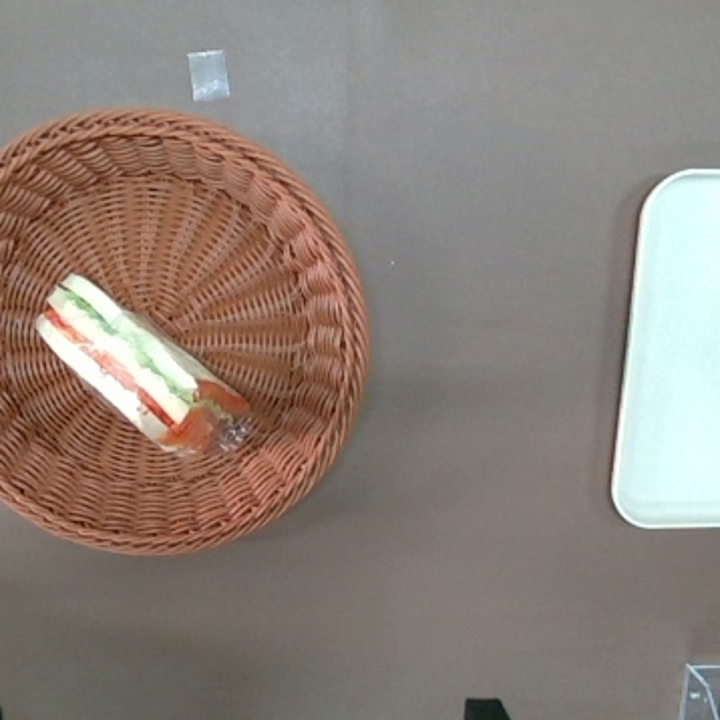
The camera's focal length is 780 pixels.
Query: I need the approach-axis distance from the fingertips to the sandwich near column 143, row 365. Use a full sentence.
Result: Measured along the approach axis, the fingertips are short of the sandwich near column 143, row 365 by 309 millimetres.
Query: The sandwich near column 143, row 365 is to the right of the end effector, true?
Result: Nope.
